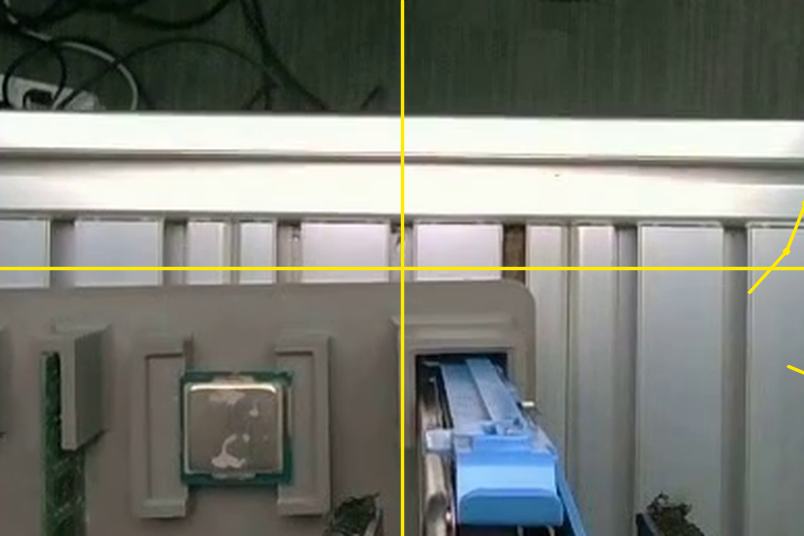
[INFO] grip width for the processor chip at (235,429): 0.034 metres
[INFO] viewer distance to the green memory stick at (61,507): 0.260 metres
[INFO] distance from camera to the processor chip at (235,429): 0.267 metres
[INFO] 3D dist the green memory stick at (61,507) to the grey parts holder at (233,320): 0.079 metres
